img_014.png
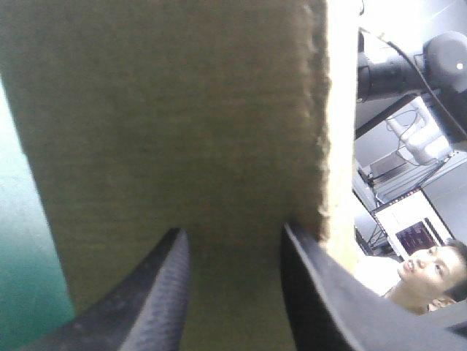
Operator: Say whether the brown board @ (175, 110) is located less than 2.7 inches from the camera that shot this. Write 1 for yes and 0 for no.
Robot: 0
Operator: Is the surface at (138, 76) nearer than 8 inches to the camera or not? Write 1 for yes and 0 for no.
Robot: 1
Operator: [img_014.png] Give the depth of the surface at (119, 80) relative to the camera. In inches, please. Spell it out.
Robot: Four inches.
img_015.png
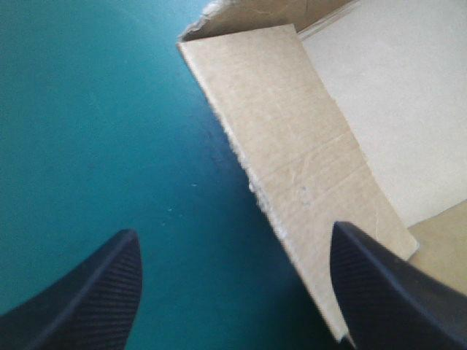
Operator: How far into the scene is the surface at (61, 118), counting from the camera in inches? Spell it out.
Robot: Twelve inches.
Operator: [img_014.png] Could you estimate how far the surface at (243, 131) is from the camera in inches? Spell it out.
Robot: Four inches.
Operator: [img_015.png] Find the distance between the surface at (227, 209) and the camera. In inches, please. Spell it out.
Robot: Eleven inches.
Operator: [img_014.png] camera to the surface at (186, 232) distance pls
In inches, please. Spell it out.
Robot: Five inches.
